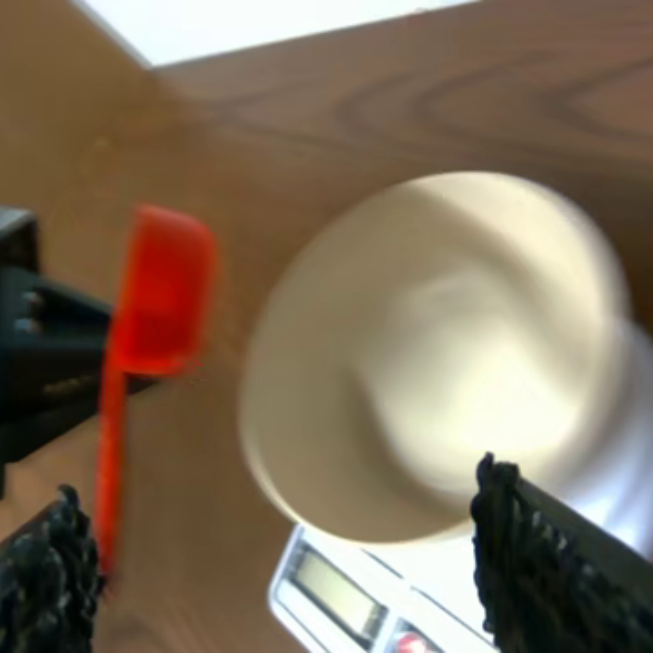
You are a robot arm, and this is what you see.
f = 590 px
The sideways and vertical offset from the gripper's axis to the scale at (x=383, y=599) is 0.06 meters to the right and 0.17 meters down.
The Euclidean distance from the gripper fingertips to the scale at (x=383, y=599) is 0.22 meters.
